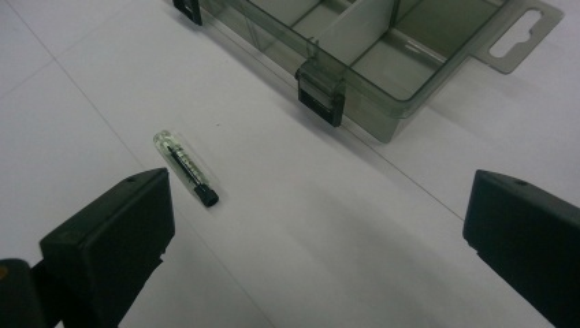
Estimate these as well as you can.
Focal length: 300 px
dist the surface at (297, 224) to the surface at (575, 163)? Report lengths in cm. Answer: My estimate is 13.3 cm.
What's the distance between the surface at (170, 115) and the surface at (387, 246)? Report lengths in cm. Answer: Best guess: 14.0 cm.
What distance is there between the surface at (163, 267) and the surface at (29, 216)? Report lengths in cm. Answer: 8.8 cm
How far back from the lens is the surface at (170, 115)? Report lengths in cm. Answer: It's about 17.7 cm away.
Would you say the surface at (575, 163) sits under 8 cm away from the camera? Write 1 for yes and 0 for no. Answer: 0
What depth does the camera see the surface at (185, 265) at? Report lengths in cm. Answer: Around 14.4 cm.
